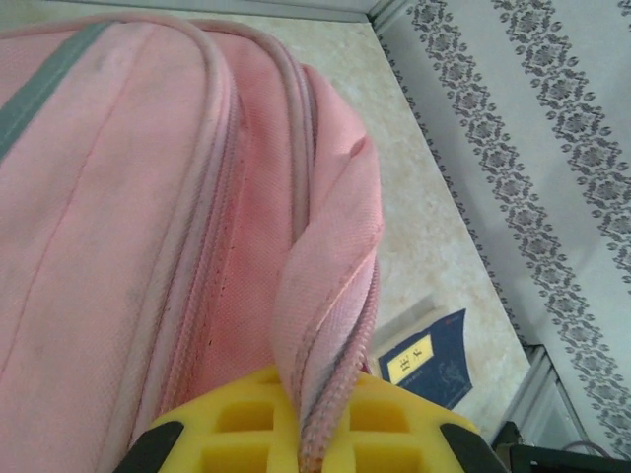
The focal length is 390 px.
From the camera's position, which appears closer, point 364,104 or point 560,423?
point 364,104

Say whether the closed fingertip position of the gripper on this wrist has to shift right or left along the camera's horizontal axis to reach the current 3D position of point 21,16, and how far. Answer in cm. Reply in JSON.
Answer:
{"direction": "left", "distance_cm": 26.2}

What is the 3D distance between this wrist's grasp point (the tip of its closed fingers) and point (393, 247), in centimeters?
49.3

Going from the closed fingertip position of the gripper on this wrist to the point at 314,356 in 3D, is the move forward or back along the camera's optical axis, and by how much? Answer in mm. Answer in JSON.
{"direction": "back", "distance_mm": 27}

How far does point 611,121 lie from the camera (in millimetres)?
581

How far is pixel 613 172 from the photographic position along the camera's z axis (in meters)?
0.598

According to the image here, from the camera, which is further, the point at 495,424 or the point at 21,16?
the point at 495,424

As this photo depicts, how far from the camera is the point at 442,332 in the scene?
0.530 metres

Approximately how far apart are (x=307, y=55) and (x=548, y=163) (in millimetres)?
443

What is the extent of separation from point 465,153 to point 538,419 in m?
0.499

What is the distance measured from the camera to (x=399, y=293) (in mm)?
551

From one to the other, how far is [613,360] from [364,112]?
0.619 metres

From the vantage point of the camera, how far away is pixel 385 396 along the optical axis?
0.073 m

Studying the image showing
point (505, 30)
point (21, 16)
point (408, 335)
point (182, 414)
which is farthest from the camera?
point (505, 30)

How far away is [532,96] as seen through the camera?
25.24 inches

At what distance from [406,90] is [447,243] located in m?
0.340

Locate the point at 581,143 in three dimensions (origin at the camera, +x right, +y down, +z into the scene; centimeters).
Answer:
(43.7, -15.5, 61.5)

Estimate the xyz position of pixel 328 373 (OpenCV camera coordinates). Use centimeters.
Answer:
(0.3, 2.3, 6.7)

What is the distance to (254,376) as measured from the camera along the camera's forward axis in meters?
0.081

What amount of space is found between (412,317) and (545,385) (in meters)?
0.381

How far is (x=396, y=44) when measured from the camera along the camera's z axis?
77.0cm

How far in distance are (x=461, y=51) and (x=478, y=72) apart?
0.050 meters

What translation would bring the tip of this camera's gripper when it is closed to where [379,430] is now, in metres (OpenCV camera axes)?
(0.013, 0.002, -0.020)

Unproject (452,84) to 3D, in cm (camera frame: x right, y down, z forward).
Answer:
(26.9, -29.2, 72.4)

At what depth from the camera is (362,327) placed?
0.069 meters

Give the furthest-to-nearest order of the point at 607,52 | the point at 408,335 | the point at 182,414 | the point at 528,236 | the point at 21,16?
the point at 528,236
the point at 607,52
the point at 408,335
the point at 21,16
the point at 182,414

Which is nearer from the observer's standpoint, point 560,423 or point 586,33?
point 586,33
